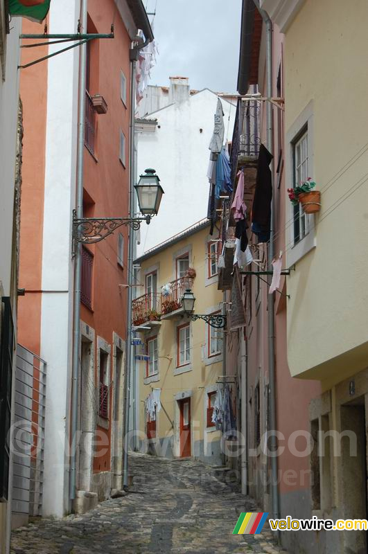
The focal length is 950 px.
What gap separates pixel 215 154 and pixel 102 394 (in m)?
7.92

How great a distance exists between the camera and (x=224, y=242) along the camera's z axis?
2364 centimetres

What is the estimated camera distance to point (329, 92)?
9.10 m

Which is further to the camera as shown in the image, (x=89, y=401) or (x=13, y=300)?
(x=89, y=401)

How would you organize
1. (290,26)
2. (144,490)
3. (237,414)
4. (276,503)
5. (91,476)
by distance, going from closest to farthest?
(290,26) → (276,503) → (91,476) → (144,490) → (237,414)

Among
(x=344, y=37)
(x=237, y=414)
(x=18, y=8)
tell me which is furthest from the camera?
(x=237, y=414)

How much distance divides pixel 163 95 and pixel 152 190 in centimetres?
2796

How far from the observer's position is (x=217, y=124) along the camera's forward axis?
23.6 m

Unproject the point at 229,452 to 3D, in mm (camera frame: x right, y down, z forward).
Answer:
(1388, 5412, 29281)

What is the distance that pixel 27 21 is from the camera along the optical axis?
15.8 meters

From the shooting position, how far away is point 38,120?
16.3 metres

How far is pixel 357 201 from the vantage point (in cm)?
810

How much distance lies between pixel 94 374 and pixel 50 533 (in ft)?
15.9

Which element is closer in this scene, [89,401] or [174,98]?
[89,401]

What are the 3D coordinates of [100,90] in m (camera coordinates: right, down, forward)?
(-1.66, -3.69, 18.80)

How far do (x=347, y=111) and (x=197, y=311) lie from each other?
89.3 ft

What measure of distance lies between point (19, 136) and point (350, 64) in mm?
3687

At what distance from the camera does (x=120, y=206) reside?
20.7 meters

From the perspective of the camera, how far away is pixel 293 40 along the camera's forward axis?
414 inches

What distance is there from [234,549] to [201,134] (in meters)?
28.3

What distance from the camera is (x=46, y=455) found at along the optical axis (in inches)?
592

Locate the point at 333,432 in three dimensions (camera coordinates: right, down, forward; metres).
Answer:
(1.54, 1.60, 9.76)

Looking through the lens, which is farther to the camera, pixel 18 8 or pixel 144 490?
pixel 144 490
